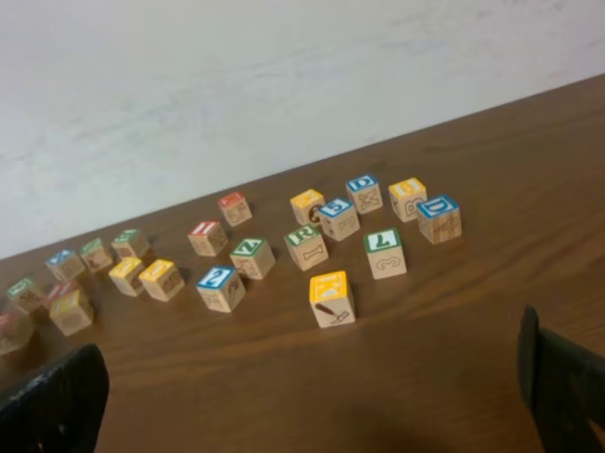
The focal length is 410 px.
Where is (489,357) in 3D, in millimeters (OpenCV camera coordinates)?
(124, 87, 269)

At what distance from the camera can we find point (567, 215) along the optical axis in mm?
362

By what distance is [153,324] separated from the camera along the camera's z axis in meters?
0.404

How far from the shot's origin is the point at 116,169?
1.989ft

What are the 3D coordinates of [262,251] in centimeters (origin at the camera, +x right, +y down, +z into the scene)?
(-4.0, 2.5, 41.5)

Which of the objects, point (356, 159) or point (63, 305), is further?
point (356, 159)

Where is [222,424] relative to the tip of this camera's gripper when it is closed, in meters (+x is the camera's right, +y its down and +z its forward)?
(-0.056, 0.104, 0.190)

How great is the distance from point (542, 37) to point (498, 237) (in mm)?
370

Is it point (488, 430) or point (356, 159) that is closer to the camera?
point (488, 430)

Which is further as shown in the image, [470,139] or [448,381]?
[470,139]

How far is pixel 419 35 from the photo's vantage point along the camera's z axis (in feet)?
1.792

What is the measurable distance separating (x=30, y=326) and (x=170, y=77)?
1.151ft

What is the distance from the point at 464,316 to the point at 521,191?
0.179m

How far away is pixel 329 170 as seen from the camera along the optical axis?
0.586 metres

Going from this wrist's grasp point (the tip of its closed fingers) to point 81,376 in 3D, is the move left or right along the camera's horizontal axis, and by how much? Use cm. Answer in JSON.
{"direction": "left", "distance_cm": 4.5}

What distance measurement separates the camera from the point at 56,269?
517mm

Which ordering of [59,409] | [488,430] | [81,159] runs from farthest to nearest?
[81,159]
[488,430]
[59,409]

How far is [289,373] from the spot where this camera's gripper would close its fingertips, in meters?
0.225

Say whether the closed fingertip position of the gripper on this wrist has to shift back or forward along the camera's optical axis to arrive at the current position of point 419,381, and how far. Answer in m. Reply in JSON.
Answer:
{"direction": "forward", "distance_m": 0.175}

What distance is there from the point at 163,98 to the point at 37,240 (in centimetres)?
32.6

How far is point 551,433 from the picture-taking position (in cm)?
8.4

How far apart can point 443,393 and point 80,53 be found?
0.569m

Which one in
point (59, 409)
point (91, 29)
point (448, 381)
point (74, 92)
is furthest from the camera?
point (74, 92)

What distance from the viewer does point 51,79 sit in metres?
0.538

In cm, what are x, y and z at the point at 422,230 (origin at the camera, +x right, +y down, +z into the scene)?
(11.6, 0.4, 39.3)

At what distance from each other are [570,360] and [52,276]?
2.054 ft

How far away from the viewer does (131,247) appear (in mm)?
514
